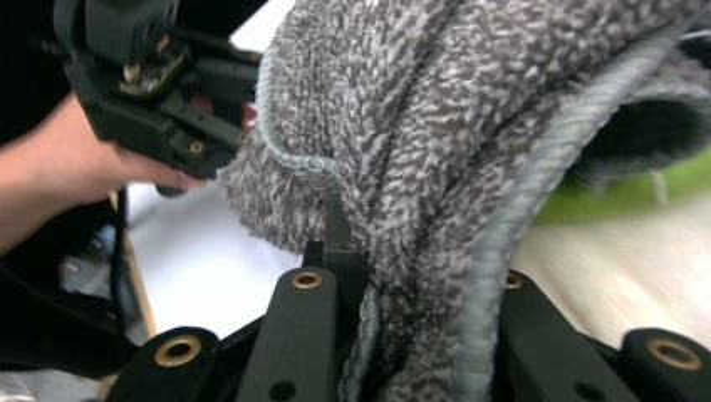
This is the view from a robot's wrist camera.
Input: Need depth of the grey cloth @ (x=436, y=126) from the camera. Report lengths in centimeters.
Output: ~6.8 centimetres
Input: camera to the point at (x=96, y=148) longer than camera to the point at (x=518, y=57)?
Output: yes
Input: Distance of the point at (x=549, y=141) from the lens (centimeters)?
Output: ~6.4 centimetres
Input: please estimate depth for the point at (x=198, y=218)
Report lengths in centimeters.
Output: ~31.8 centimetres
